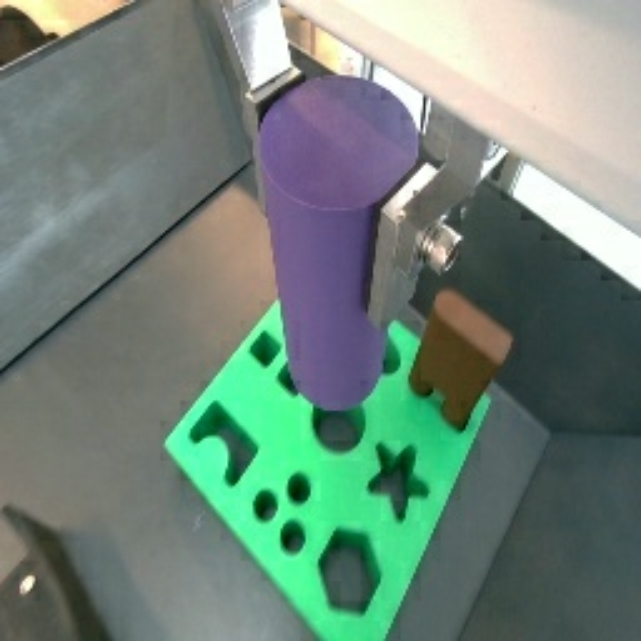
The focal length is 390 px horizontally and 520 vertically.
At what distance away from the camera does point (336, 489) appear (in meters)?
0.352

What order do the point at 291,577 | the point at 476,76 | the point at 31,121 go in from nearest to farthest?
the point at 476,76 < the point at 291,577 < the point at 31,121

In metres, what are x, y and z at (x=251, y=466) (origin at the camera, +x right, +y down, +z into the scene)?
(-0.057, 0.102, 0.360)

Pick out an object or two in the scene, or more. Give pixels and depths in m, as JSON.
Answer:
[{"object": "bright green board", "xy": [431, 476], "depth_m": 0.357}, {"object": "purple cylinder peg", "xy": [326, 276], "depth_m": 0.127}, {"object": "brown arch-shaped block", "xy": [459, 351], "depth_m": 0.318}]

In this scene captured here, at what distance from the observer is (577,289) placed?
350 mm

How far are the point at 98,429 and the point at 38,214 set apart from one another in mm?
212

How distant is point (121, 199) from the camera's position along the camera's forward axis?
0.510 metres

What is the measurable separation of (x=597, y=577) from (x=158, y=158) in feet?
1.929

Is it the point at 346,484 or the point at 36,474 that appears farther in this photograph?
the point at 36,474

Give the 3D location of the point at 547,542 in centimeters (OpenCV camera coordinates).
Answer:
(21.3, 15.1, 35.2)

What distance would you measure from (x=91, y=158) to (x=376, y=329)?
48.2 cm

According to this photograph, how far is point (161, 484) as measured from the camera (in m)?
0.401

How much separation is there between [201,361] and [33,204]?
0.246 m

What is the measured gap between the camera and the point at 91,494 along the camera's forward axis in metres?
0.395

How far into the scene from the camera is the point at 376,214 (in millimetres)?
112

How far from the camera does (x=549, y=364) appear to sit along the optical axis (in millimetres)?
399

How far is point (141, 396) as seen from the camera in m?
0.441

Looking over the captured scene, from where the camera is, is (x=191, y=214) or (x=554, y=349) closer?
(x=554, y=349)
